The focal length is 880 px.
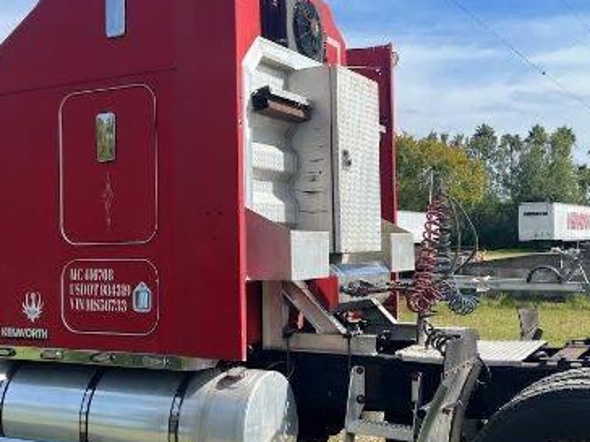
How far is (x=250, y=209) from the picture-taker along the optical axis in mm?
4704

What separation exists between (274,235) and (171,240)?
571 mm

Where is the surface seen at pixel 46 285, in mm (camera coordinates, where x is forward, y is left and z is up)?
(5109, 1470, -384)

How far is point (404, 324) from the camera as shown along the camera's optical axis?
5.84m

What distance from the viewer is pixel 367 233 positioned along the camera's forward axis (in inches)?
228

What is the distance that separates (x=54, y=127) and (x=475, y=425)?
2.92 metres

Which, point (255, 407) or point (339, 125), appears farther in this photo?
point (339, 125)

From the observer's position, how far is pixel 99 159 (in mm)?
4921

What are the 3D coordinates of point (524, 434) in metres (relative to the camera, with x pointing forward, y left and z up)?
(3.99, -1.00, -0.94)

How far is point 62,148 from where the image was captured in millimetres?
5036

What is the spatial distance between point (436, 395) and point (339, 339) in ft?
2.49

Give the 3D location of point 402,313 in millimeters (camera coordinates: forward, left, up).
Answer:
(7639, -913, -789)

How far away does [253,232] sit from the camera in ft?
15.3

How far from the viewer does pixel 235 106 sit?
14.9ft

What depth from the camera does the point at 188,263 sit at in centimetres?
466

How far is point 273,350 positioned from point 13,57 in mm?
2337

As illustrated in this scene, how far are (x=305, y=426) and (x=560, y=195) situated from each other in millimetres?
76415

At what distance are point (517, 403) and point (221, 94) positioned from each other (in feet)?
6.86

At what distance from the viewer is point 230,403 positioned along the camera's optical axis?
14.7ft

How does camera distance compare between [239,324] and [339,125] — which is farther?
[339,125]
